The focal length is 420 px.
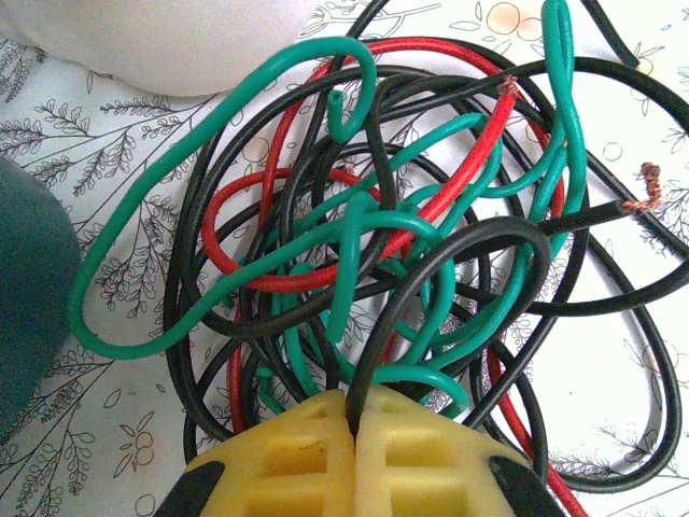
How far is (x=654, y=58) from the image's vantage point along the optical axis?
13.2 cm

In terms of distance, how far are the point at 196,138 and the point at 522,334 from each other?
0.317 ft

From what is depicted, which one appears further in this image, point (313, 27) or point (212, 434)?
point (313, 27)

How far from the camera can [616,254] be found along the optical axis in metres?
0.12

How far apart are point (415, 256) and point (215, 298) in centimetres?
4.8

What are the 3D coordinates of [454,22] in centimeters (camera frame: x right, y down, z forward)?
(3.6, -8.0, 14.0)

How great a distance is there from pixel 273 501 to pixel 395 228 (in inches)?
2.00

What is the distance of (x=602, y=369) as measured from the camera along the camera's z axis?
113 millimetres

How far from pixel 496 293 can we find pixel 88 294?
0.12m

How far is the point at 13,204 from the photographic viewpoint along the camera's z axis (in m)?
0.09

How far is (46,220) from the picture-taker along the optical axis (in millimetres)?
108

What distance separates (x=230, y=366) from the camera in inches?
4.44

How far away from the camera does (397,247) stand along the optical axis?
0.282 ft

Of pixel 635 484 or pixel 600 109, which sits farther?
pixel 600 109

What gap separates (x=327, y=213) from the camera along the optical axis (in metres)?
0.11

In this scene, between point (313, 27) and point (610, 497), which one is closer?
point (610, 497)

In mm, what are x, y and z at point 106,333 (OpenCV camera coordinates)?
(-73, 22, 125)

